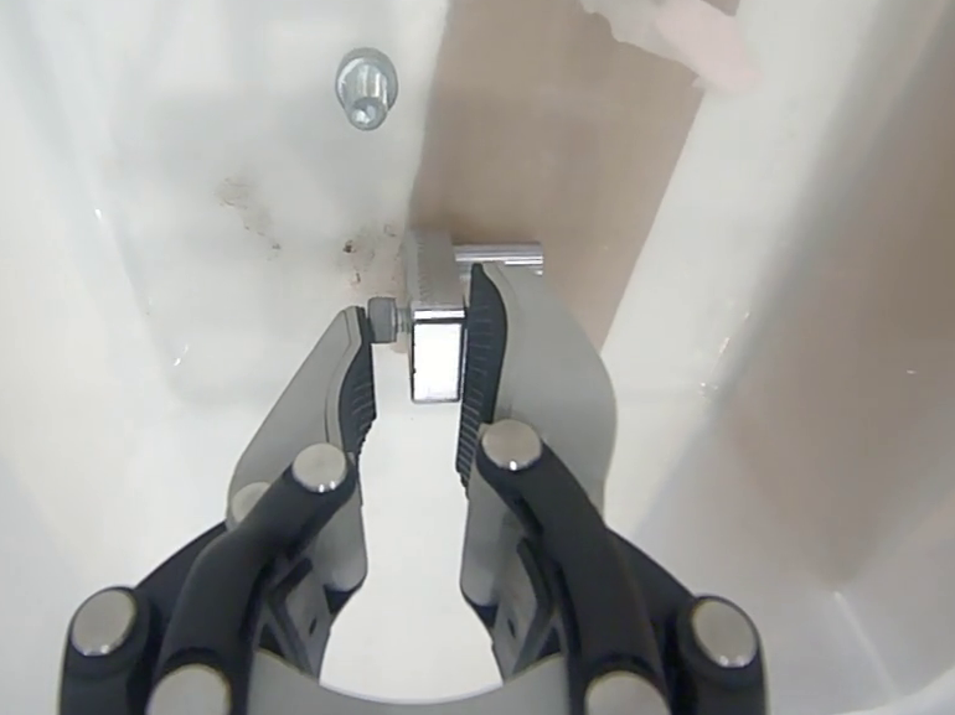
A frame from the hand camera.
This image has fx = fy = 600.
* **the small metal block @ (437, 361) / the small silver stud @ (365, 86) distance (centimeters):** 6
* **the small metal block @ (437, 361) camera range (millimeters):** 125
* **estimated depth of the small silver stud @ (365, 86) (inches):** 5
